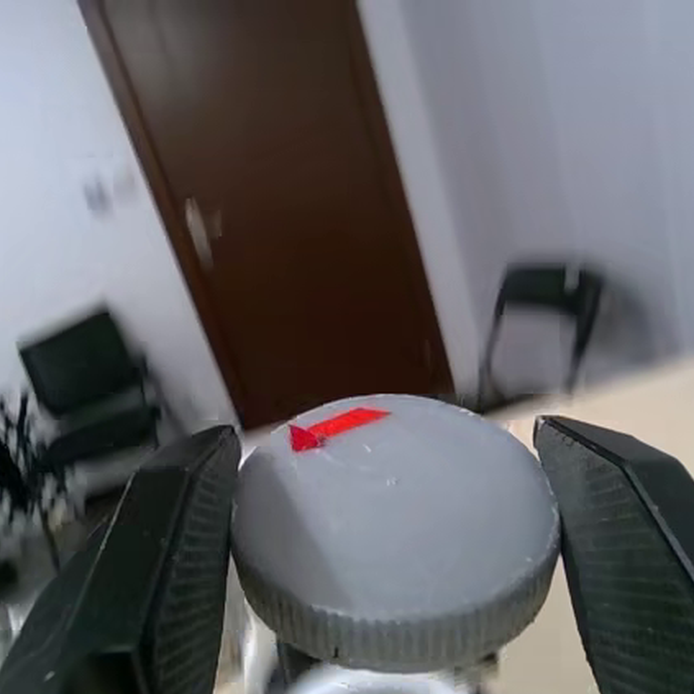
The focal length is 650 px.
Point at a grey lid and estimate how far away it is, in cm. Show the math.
Pixel: (394, 545)
Opposite edges: (233, 533), (558, 533)
Span in pixels = 558 - 233 = 325 px
Actual span: about 4.3 cm
Depth = focal length * actual span / span in pixels = 650 * 4.3 / 325 = 8.6 cm
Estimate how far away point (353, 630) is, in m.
0.077
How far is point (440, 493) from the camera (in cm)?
9.1
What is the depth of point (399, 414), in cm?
10.9
